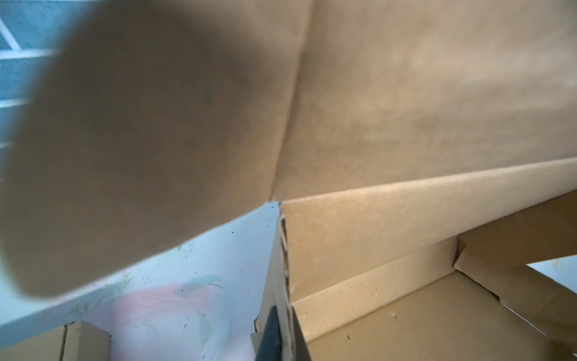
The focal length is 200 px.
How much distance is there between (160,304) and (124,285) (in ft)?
0.165

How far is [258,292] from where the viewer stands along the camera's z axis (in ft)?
0.777

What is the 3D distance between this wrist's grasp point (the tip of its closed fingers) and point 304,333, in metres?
0.103

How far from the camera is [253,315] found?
222 millimetres

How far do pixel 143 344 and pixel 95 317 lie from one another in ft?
0.204

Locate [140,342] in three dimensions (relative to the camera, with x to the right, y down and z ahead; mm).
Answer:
(-139, 134, 200)

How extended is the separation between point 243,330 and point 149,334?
95mm

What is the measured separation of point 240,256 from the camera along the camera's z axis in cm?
26.5

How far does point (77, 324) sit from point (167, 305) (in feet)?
0.245

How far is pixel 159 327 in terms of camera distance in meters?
0.209

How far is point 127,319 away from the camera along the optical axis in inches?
8.34

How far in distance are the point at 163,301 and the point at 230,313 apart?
0.076 meters

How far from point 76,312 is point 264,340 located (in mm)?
260

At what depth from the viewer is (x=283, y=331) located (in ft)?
0.239

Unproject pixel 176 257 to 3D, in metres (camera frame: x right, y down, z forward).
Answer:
(-0.132, 0.072, 0.258)

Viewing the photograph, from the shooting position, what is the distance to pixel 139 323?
21.0 cm

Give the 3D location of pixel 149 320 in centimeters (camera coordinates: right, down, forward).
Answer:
(-13.8, 12.1, 21.2)

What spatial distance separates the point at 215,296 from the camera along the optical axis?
232 millimetres

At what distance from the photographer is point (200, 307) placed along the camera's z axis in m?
0.223
